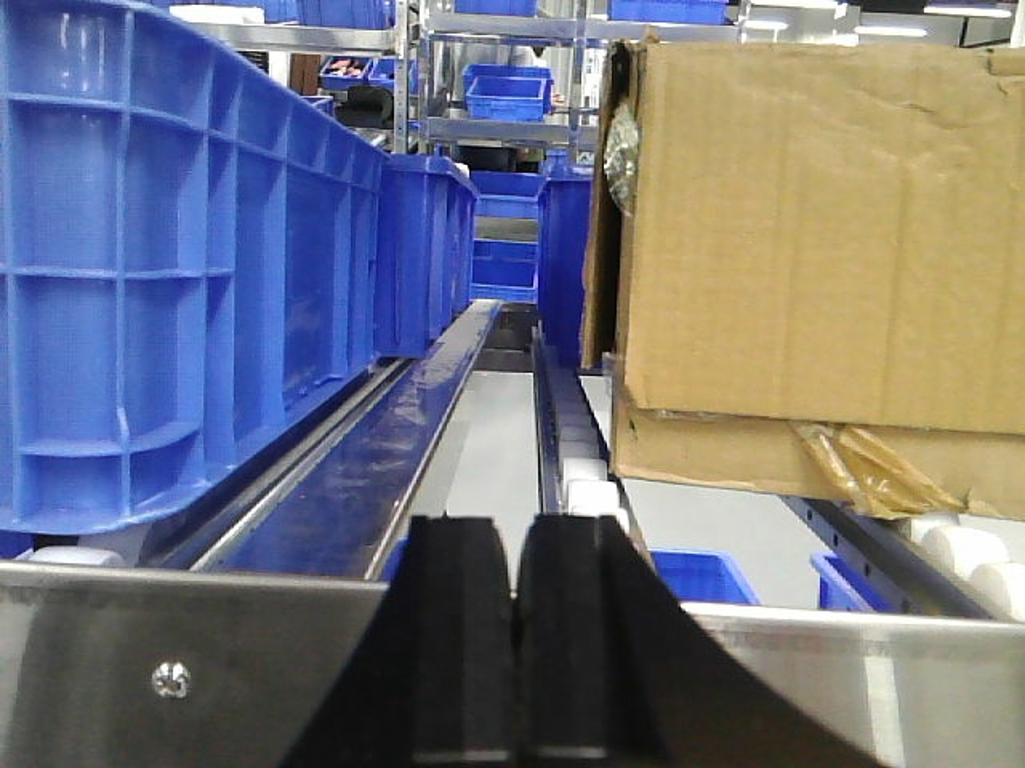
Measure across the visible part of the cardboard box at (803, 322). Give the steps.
Actual size ≈ 18.8 cm
Endpoints: (803, 45), (803, 496)
Size in pixels = 496 - 45 = 451 px
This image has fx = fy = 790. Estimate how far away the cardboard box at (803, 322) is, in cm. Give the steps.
Depth = focal length · actual size / size in pixels = 790 · 18.8 / 451 = 32.9 cm
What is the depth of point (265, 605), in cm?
19.0
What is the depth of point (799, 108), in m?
0.32
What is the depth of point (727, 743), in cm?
6.5
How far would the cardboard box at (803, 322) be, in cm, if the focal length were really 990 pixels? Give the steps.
Depth = focal length · actual size / size in pixels = 990 · 18.8 / 451 = 41.3 cm
